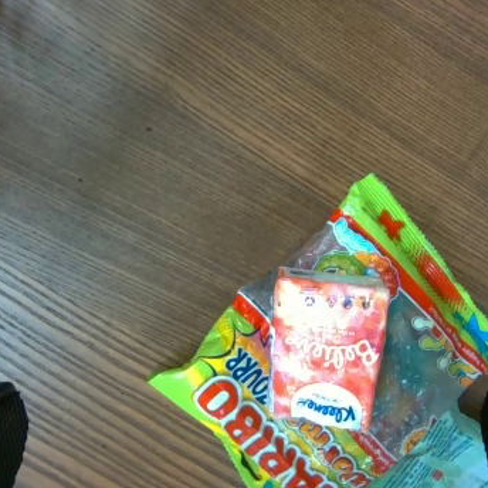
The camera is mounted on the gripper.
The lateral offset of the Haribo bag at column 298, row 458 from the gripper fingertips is 2 centimeters to the right.
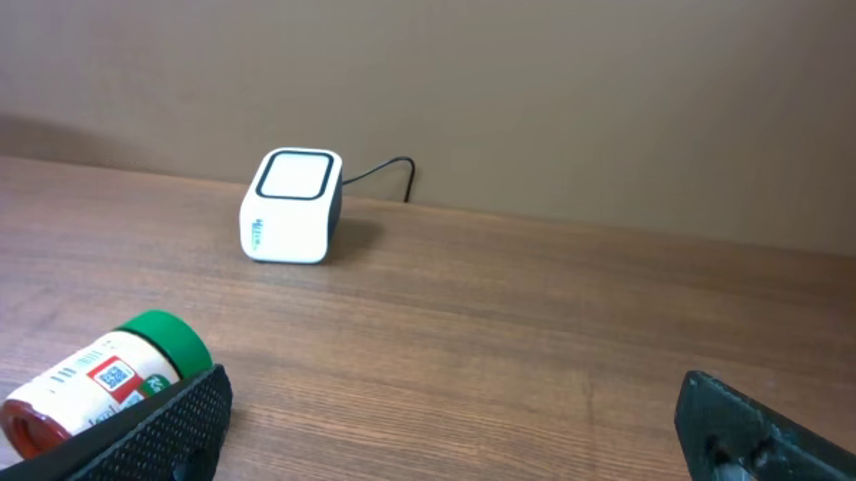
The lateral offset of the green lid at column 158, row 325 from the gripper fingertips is 18 centimeters to the left.
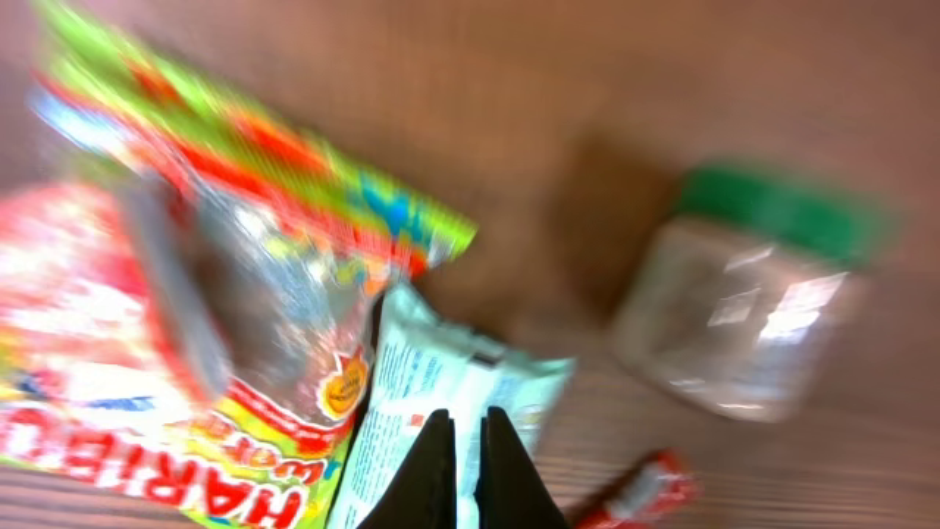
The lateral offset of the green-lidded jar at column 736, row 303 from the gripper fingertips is 9 centimeters to the right.
